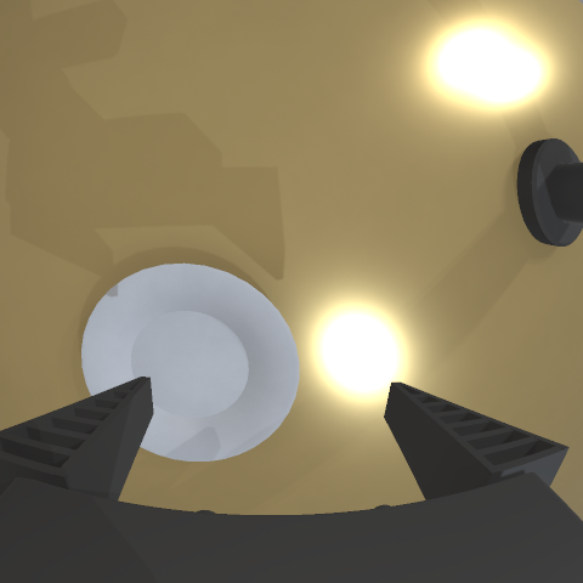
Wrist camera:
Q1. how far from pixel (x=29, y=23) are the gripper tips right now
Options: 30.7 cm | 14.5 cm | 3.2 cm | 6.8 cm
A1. 30.7 cm

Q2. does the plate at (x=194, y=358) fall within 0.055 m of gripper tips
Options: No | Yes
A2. No

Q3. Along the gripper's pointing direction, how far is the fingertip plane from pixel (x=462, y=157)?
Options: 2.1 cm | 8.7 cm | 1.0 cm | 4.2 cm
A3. 8.7 cm

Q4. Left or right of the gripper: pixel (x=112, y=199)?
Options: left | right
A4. left

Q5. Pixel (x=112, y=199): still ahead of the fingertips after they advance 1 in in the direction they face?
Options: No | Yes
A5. Yes

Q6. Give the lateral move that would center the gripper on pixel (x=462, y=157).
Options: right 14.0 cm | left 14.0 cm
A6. right 14.0 cm

